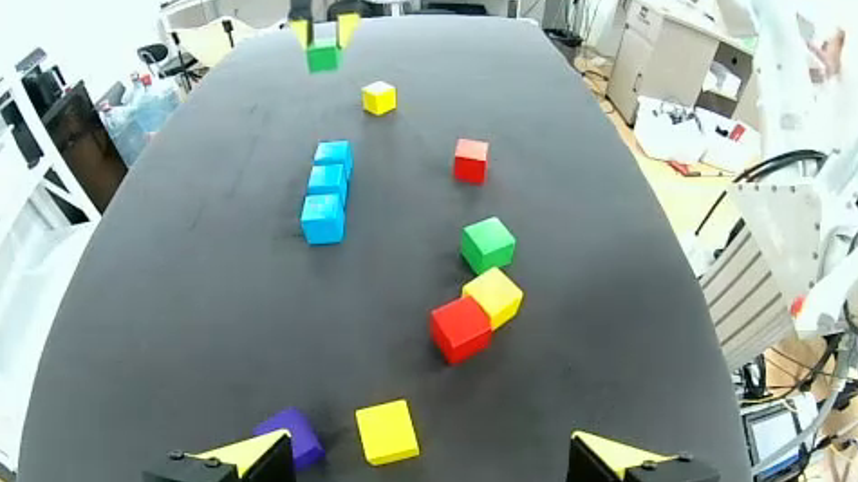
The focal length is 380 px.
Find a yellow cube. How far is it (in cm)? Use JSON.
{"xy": [385, 425], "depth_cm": 21.1}
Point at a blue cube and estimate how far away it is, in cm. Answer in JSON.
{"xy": [322, 219], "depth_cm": 29.4}
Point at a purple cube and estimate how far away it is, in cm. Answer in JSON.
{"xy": [306, 444], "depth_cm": 20.3}
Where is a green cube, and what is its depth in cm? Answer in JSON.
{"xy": [486, 241], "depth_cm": 28.2}
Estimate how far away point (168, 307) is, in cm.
28.2
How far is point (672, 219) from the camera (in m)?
1.42
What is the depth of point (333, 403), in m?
0.24
